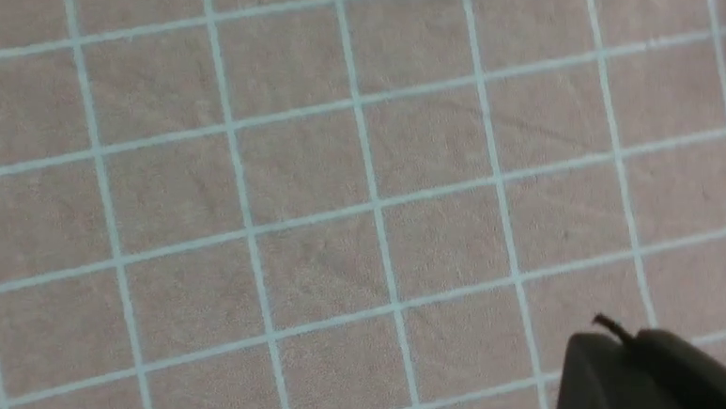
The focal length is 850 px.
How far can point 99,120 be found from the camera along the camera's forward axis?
302mm

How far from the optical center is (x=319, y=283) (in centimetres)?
32.1

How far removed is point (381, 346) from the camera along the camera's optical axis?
1.073 feet

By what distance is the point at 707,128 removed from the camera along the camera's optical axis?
35.8 cm

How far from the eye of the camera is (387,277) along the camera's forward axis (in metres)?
0.327

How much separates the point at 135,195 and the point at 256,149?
0.048m

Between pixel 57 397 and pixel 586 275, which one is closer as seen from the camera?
pixel 57 397

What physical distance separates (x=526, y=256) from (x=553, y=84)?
69 mm

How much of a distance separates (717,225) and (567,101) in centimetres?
8.1

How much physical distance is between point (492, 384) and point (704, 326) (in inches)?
3.61

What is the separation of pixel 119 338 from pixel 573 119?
0.195 metres

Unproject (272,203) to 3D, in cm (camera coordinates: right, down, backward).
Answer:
(-3.4, 0.0, -31.7)

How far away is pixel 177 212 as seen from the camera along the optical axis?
0.309 m

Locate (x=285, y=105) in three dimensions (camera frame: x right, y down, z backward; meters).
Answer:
(-0.029, -0.037, -0.318)

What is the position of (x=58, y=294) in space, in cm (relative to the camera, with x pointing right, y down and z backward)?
(-11.0, 3.3, -29.9)

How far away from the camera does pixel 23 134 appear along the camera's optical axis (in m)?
0.296

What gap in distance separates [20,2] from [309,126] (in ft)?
0.375

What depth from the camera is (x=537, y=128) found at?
13.45 inches

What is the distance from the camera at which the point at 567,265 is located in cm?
34.4

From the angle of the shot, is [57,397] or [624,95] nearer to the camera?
[57,397]
